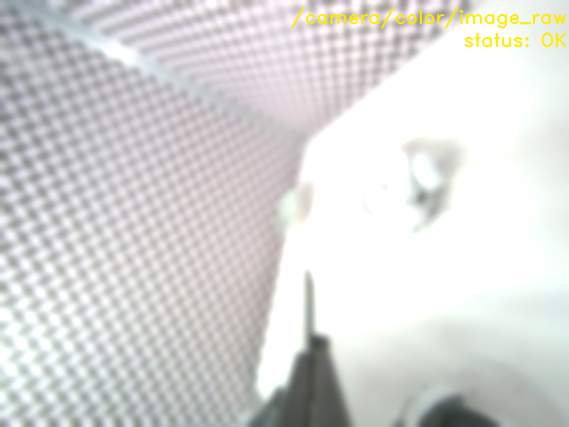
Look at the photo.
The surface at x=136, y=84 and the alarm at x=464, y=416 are 840 millimetres apart.
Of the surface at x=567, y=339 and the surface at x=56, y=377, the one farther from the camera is the surface at x=56, y=377.
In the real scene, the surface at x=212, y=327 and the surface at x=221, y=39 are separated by 656 millimetres, point to point.
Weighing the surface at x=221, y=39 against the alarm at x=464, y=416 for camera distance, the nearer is the alarm at x=464, y=416.
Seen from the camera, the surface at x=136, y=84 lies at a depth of 671 millimetres.
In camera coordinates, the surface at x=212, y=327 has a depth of 690 millimetres.
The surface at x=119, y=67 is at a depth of 656 millimetres.
